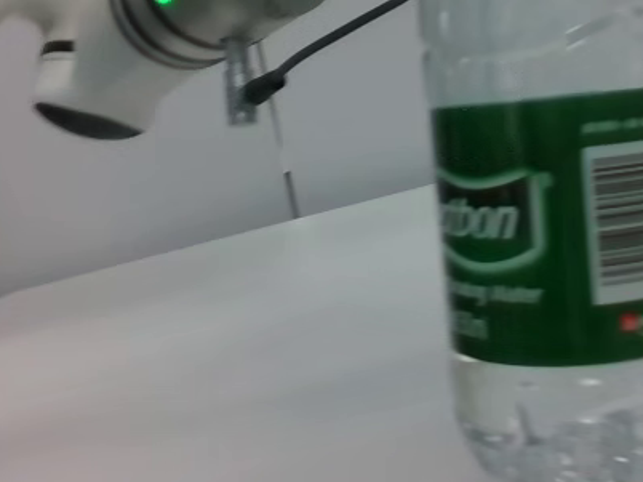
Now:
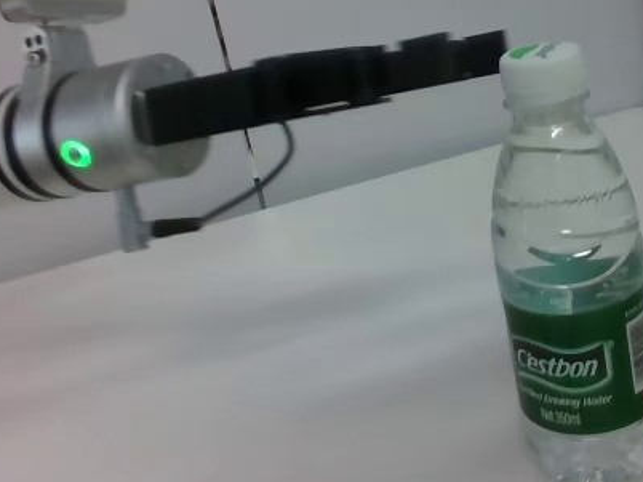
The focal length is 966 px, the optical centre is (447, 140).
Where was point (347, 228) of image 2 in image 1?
[378, 243]
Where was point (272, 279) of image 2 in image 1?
[300, 295]
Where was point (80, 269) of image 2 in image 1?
[109, 276]
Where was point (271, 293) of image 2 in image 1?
[297, 311]
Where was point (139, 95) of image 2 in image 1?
moved
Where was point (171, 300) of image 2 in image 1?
[198, 313]
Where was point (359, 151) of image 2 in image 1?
[392, 162]
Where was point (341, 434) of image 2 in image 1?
[362, 470]
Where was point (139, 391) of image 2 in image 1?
[160, 411]
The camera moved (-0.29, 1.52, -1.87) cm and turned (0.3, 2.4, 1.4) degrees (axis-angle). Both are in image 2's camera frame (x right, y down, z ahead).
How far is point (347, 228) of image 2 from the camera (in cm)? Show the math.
Same point in image 1: (378, 243)
Lens distortion: small
Without the rotation = (378, 243) rotated by (-0.3, -2.4, -1.4) degrees = (340, 251)
Disparity in y = 251 - 228 = 23 px
Pixels from centre = 251 - 140 = 111 px
Depth = (focal length * move down - pixels from centre * move ahead) / disparity = (966 * 1.52 - 111 * (-1.87)) / 23 = (1468.32 - (-207.57)) / 23 = 1675.89 / 23 = 72.9 cm
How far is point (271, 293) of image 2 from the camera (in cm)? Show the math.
Same point in image 1: (297, 311)
Lens distortion: small
Without the rotation = (297, 311) rotated by (-0.3, -2.4, -1.4) degrees = (259, 322)
Disparity in y = 322 - 293 = 29 px
Pixels from centre = 322 - 140 = 182 px
Depth = (focal length * move down - pixels from centre * move ahead) / disparity = (966 * 1.52 - 182 * (-1.87)) / 29 = (1468.32 - (-340.34)) / 29 = 1808.66 / 29 = 62.4 cm
